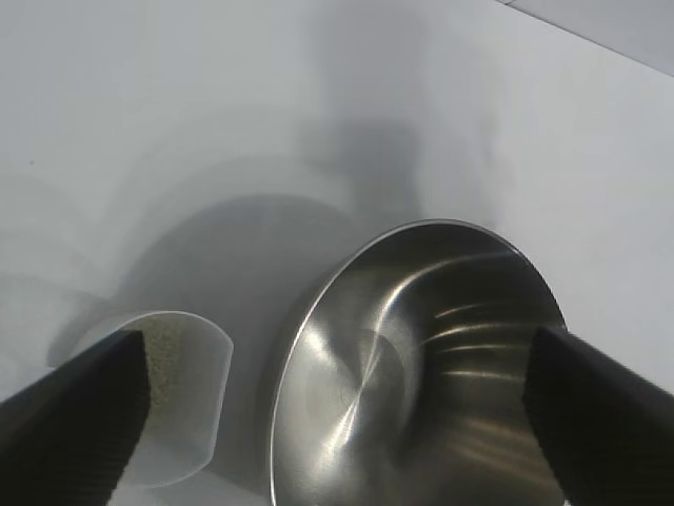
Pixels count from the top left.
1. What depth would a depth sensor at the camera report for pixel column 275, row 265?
35.0 centimeters
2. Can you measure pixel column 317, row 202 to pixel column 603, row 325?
31.1 centimeters
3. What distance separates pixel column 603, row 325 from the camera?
50.8 centimeters
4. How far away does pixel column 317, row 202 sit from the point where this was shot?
37.2 centimeters
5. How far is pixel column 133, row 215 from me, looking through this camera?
30.8 centimeters
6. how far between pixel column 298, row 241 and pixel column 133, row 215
10.4 centimeters
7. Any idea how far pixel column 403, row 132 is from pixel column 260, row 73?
12.1 centimeters
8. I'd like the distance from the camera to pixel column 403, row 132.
42.0 centimeters
